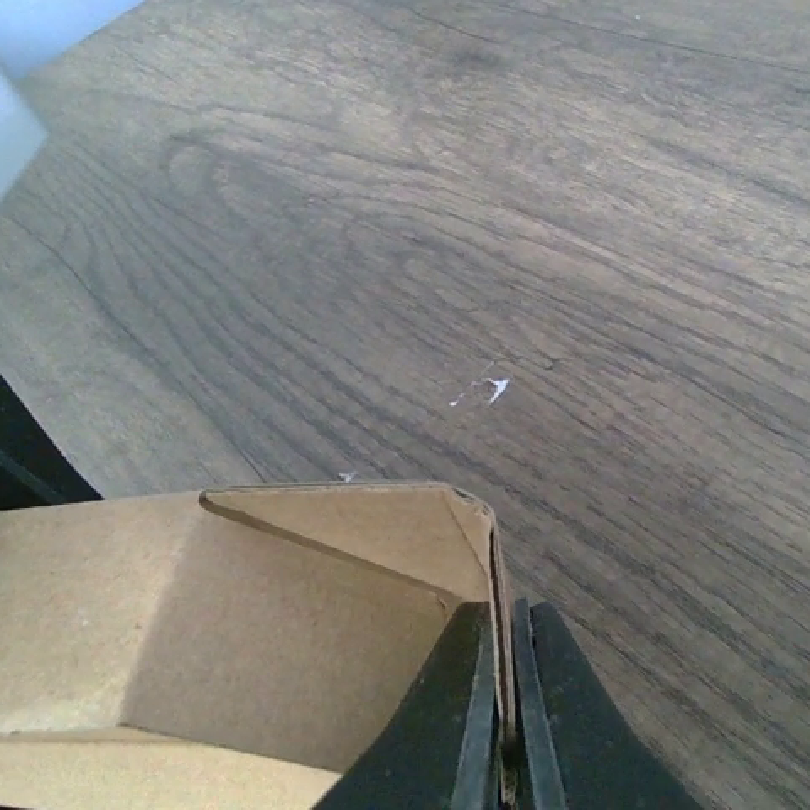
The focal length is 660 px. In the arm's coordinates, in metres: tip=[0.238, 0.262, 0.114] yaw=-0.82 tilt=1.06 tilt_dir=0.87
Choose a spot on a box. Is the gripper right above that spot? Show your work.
Box: pixel (262, 620)
Where the gripper would land: (503, 642)
Gap right in the image ≈ -0.026 m
Gap up in the image ≈ -0.002 m
Image right, in the arm's axes = (cos(yaw), sin(yaw)) = (cos(-0.82), sin(-0.82)) = (0.682, -0.731)
Image up, in the arm's axes = (-sin(yaw), cos(yaw)) = (0.731, 0.682)
Move = gap right × image right + gap up × image up = -0.026 × (0.682, -0.731) + (-0.002) × (0.731, 0.682) = (-0.019, 0.018) m
Goal = tip + move = (0.238, 0.262) + (-0.019, 0.018) = (0.219, 0.280) m
Distance to move = √((-0.019)² + 0.018²) = 0.026 m
Lined up (within 0.02 m)? 0.026 ≥ 0.02, so no
